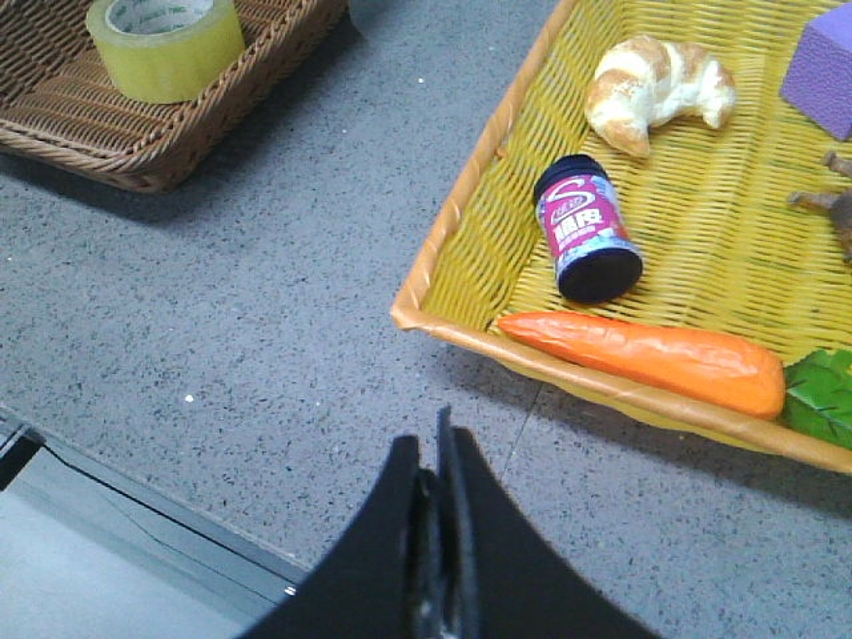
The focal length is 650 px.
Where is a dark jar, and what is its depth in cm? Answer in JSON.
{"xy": [586, 226], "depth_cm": 35.8}
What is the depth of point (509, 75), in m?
0.540
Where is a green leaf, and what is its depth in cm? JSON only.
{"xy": [824, 397], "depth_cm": 30.3}
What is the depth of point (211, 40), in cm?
49.4
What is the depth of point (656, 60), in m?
0.437
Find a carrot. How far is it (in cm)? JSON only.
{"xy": [646, 357], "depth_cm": 32.5}
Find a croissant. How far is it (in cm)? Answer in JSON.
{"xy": [655, 80], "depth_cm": 43.8}
